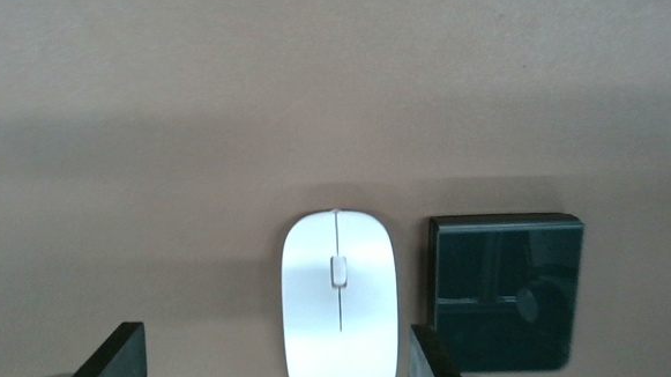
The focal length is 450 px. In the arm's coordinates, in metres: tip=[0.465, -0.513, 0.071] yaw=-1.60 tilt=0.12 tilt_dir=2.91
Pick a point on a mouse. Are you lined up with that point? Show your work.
Mouse: pixel (338, 270)
Where the gripper would land: (286, 285)
Offset right in the picture ≈ 0.025 m
Offset up in the picture ≈ 0.009 m
Picture right, in the arm's axes = (cos(yaw), sin(yaw)) = (cos(-1.60), sin(-1.60)) = (-0.029, -1.000)
Picture up, in the arm's axes = (-sin(yaw), cos(yaw)) = (1.000, -0.029)
Move = offset right × picture right + offset up × picture up = 0.025 × (-0.029, -1.000) + 0.009 × (1.000, -0.029) = (0.008, -0.025) m
New position = tip + move = (0.465, -0.513) + (0.008, -0.025) = (0.473, -0.538) m
Distance to move = √(0.008² + (-0.025)²) = 0.026 m
Lined up (within 0.02 m)? 0.026 ≥ 0.02, so no
